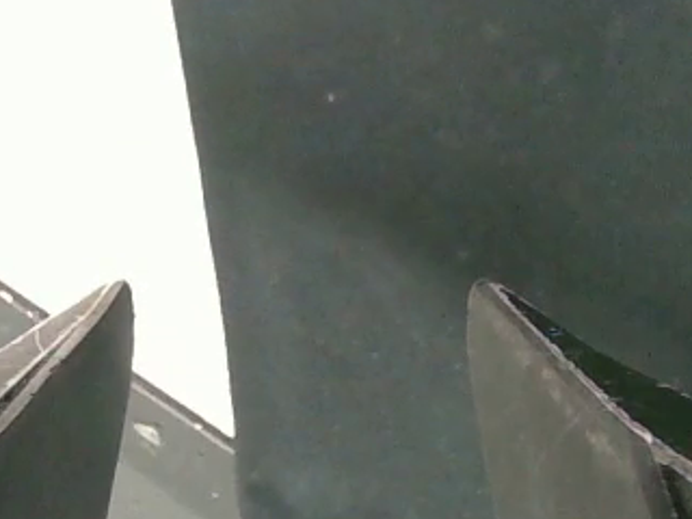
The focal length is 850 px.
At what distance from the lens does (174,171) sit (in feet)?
0.670

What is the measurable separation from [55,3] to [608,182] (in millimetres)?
132

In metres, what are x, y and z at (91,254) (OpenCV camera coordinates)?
(-0.068, -0.002, 0.226)

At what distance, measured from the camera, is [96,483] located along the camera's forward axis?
0.408ft

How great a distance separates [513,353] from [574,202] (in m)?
0.038

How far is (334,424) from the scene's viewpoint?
18.4cm

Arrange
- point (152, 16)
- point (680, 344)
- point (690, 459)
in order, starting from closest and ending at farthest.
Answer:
point (690, 459) < point (680, 344) < point (152, 16)

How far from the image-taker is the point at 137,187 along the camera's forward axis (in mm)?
210

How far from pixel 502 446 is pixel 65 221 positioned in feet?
0.464

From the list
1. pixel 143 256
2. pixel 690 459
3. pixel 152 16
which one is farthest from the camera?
pixel 143 256

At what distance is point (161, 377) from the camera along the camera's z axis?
0.238 metres

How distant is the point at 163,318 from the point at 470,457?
0.090 metres

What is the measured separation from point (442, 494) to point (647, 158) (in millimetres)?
90

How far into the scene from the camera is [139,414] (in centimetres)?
24.5

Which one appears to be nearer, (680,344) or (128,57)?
(680,344)

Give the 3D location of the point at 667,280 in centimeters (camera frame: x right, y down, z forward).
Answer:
(5.5, 0.3, 14.8)

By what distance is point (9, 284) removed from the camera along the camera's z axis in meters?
0.242

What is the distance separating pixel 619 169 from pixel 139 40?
0.110m

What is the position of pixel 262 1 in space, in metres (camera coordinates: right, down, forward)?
(-0.014, -0.044, 0.143)

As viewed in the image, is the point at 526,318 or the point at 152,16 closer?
the point at 526,318

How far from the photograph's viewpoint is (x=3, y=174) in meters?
0.224

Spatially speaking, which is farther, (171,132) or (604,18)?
(171,132)

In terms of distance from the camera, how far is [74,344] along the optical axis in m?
0.112
